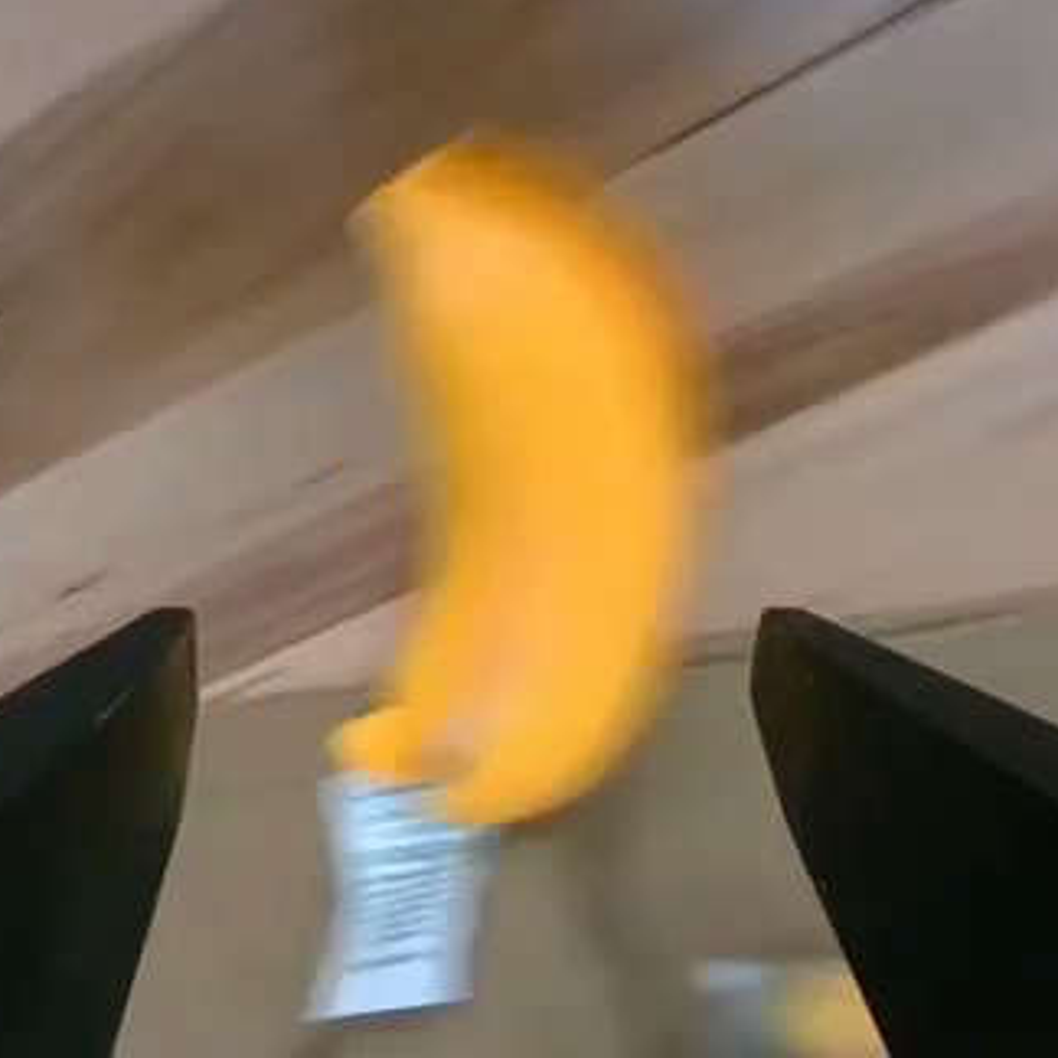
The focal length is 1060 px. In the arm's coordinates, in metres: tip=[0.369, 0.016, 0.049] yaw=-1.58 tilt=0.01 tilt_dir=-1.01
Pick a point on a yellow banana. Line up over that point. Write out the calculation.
Yellow banana: at (543, 351)
Going straight down, the gripper lands at: (478, 548)
Offset right in the image ≈ 0.007 m
Offset up in the image ≈ 0.026 m
Image right, in the arm's axes = (cos(yaw), sin(yaw)) = (cos(-1.58), sin(-1.58)) = (-0.009, -1.000)
Image up, in the arm's axes = (-sin(yaw), cos(yaw)) = (1.000, -0.009)
Move = offset right * image right + offset up * image up = 0.007 * (-0.009, -1.000) + 0.026 * (1.000, -0.009) = (0.026, -0.007) m
Goal = tip + move = (0.369, 0.016) + (0.026, -0.007) = (0.395, 0.009) m
Length of the move = sqrt(0.026^2 + (-0.007)^2) = 0.027 m
Lined up before moving (within 0.02 m)? 0.027 >= 0.02, so no
